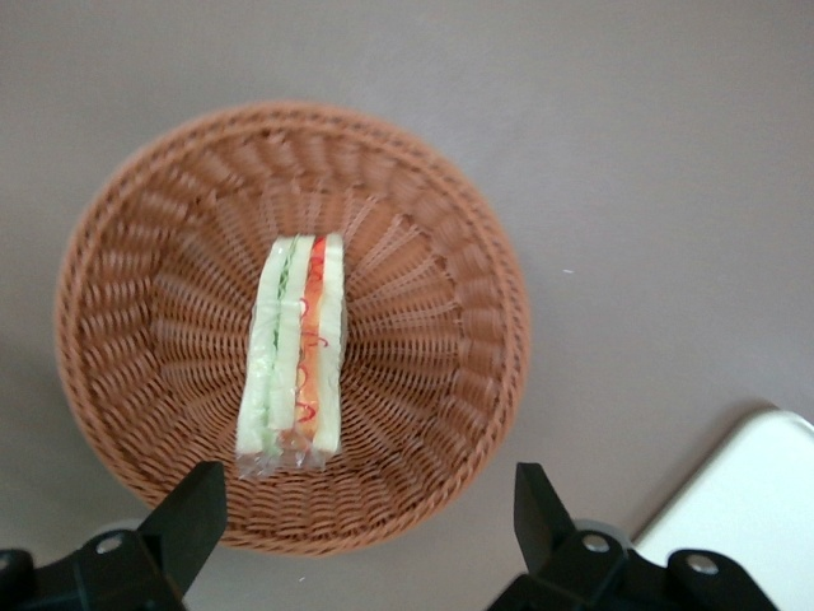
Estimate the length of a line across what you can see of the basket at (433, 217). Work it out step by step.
Physical size ≈ 29.0 cm
Edges: (83, 219), (502, 436)
Size in the image = √((502 - 83)² + (436 - 219)²) = 472 px
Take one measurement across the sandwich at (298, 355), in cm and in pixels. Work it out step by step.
Physical size ≈ 5.0 cm
Edges: (248, 353), (342, 358)
Size in the image = √((342 - 248)² + (358 - 353)²) = 94 px
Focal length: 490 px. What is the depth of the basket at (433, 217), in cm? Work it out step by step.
Depth = focal length · physical size / size in the image = 490 · 29.0 / 472 = 30.1 cm
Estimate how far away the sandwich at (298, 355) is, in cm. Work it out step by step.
Depth = focal length · physical size / size in the image = 490 · 5.0 / 94 = 26.1 cm
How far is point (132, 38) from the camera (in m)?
0.32
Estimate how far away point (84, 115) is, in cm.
32.6
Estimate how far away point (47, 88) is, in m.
0.32
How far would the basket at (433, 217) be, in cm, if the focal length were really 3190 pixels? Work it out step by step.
Depth = focal length · physical size / size in the image = 3190 · 29.0 / 472 = 196.0 cm
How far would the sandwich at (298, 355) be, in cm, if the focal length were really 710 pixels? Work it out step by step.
Depth = focal length · physical size / size in the image = 710 · 5.0 / 94 = 37.8 cm
